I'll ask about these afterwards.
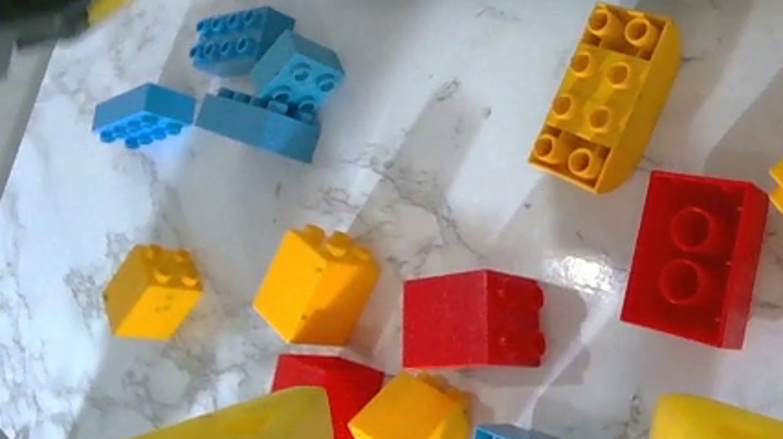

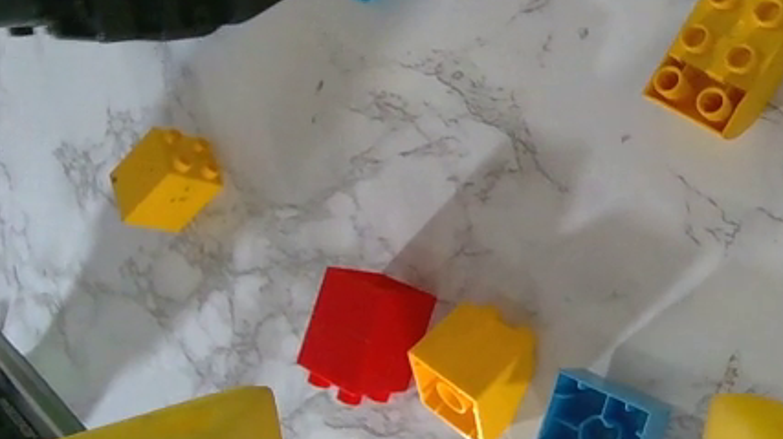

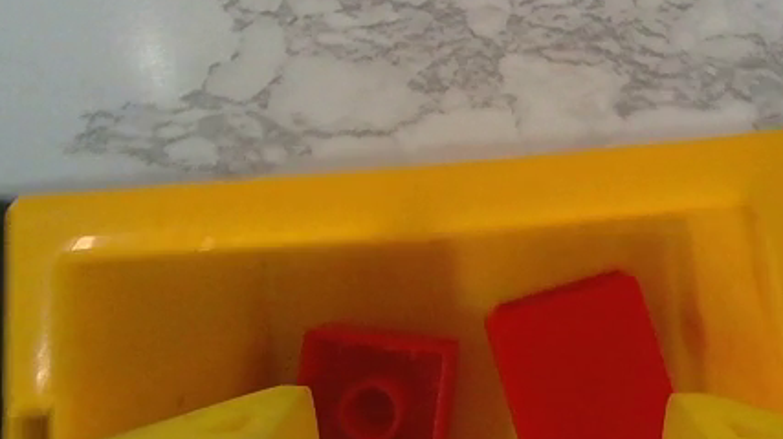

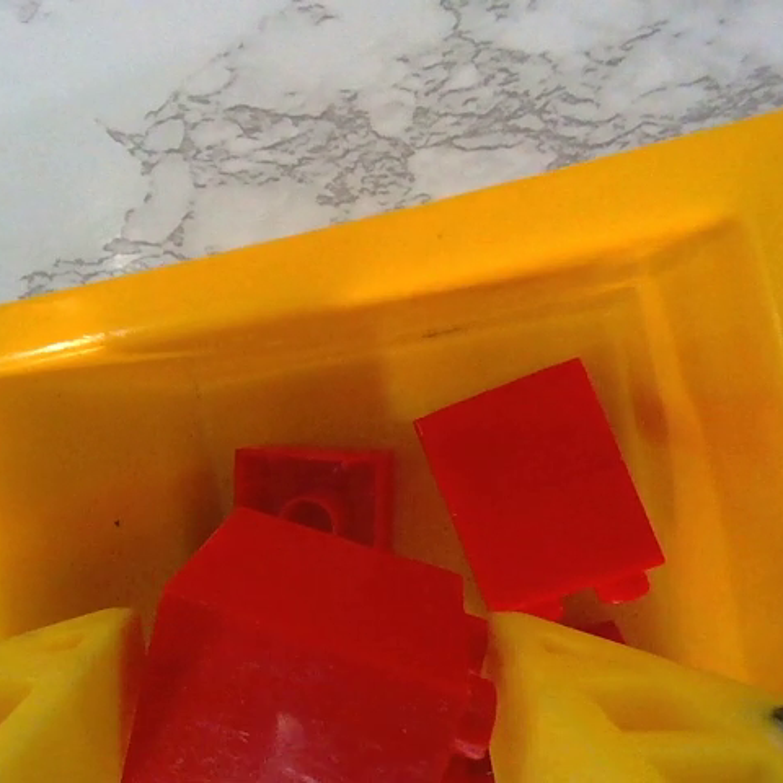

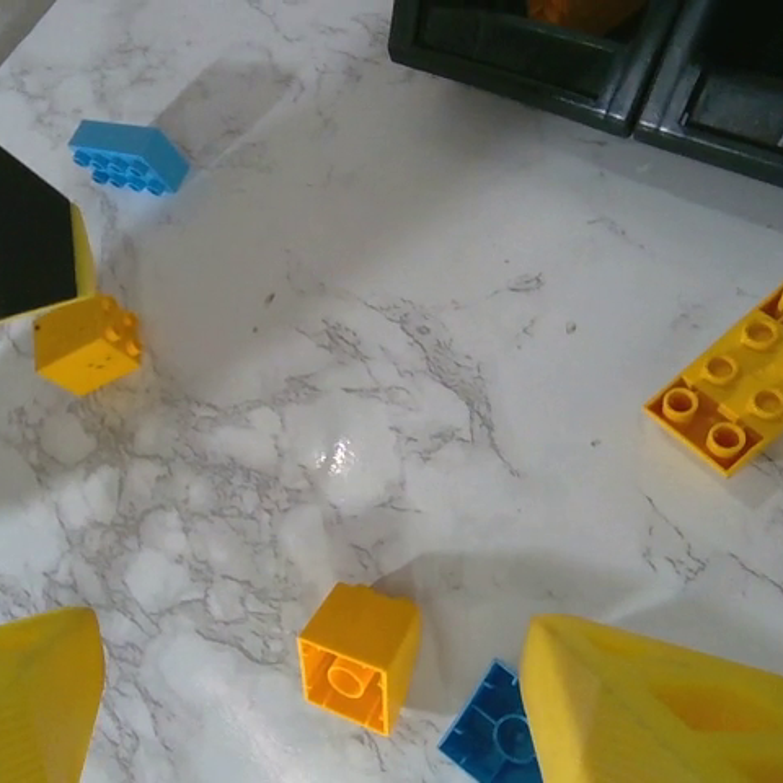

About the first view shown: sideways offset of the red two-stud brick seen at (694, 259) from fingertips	6 cm to the right.
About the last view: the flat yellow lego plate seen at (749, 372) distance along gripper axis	11 cm.
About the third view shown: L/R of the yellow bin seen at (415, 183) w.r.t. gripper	Left.
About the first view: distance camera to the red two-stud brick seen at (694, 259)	21 cm.
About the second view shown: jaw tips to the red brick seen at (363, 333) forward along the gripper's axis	14 cm.
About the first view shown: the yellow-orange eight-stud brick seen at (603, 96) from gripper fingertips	17 cm.
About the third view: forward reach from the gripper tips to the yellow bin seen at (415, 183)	2 cm.
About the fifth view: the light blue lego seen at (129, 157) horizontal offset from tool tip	10 cm to the left.
